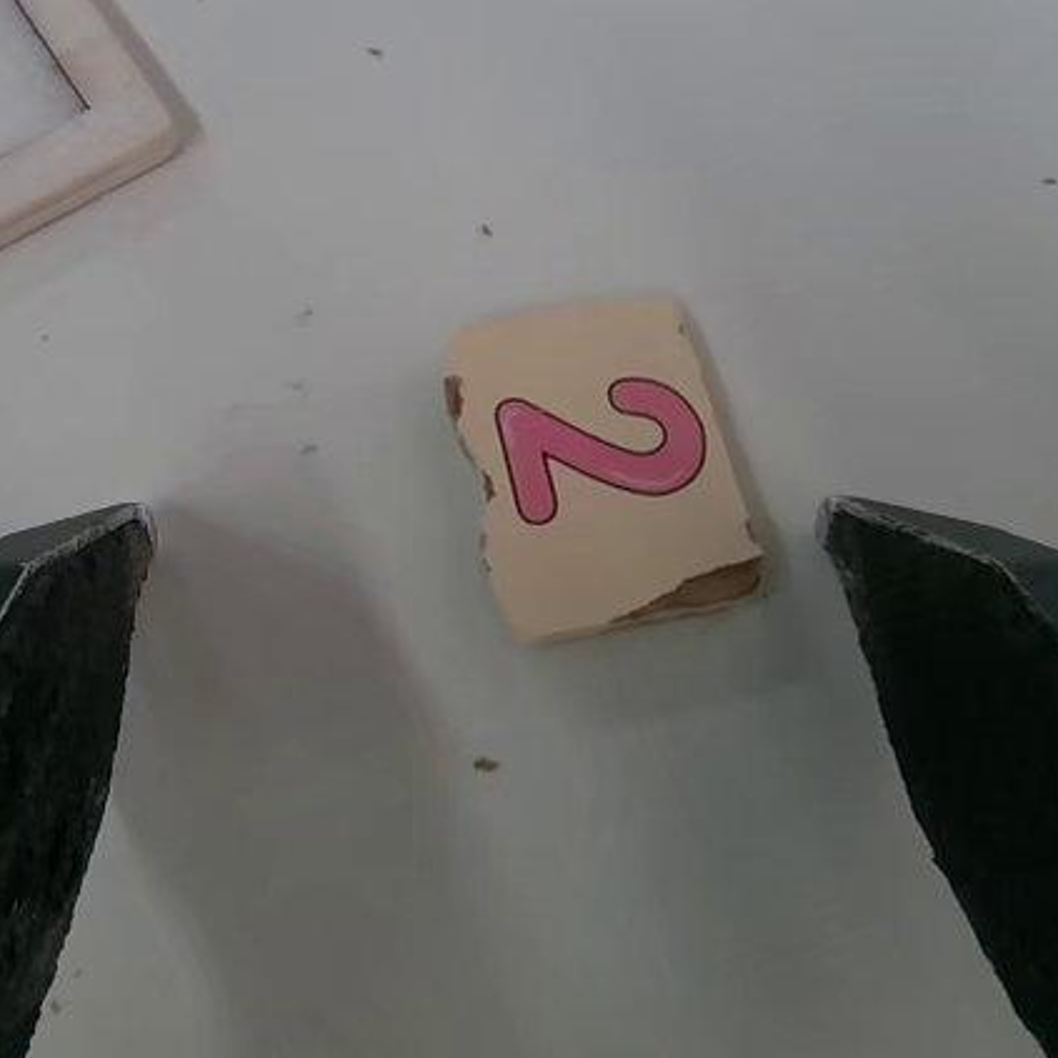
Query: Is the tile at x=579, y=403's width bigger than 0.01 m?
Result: yes
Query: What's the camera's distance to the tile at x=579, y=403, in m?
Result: approximately 0.104 m
